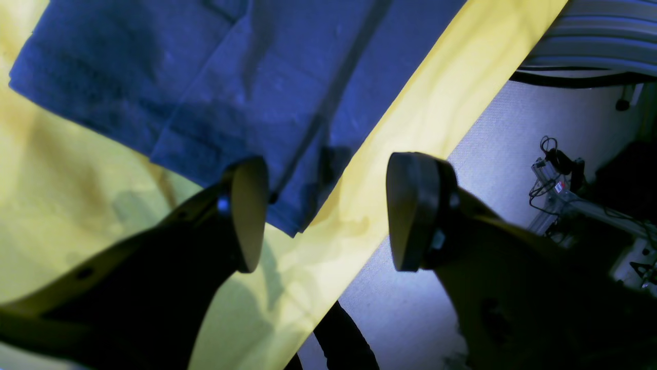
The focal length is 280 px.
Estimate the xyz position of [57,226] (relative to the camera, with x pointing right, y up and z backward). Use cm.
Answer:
(-14.0, -1.9, -13.9)

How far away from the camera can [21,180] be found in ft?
0.416

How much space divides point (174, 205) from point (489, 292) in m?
0.159

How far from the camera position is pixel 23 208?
13.1cm

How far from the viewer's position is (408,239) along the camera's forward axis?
0.293 ft

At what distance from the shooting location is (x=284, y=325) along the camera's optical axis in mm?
223

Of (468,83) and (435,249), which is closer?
(435,249)

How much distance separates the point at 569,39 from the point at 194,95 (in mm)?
399

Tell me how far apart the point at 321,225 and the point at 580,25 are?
0.362 meters

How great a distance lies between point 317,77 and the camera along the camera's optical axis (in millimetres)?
162

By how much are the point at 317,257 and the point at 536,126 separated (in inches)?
61.28

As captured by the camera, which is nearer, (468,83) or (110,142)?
(110,142)

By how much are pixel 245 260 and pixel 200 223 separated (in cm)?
2.4

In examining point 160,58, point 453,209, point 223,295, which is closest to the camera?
point 453,209

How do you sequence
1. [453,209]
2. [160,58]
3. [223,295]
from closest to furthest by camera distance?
1. [453,209]
2. [160,58]
3. [223,295]

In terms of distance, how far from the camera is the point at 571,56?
0.322m

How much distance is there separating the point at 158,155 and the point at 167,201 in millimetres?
27

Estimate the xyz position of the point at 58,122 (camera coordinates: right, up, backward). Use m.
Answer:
(-0.127, 0.030, -0.127)

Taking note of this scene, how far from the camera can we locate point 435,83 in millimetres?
200

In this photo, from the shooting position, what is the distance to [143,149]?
142 millimetres

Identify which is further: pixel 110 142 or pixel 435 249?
pixel 110 142

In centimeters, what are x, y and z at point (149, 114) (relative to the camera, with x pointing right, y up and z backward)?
(-9.1, 3.6, -13.7)

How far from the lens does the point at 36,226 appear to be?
0.135 metres
